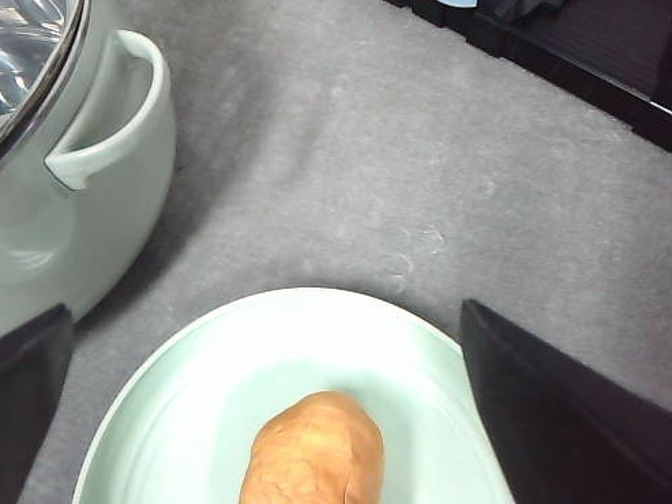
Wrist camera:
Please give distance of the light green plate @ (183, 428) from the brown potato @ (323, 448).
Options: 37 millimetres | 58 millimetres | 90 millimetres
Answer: 90 millimetres
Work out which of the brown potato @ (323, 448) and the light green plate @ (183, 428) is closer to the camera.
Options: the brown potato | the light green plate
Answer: the brown potato
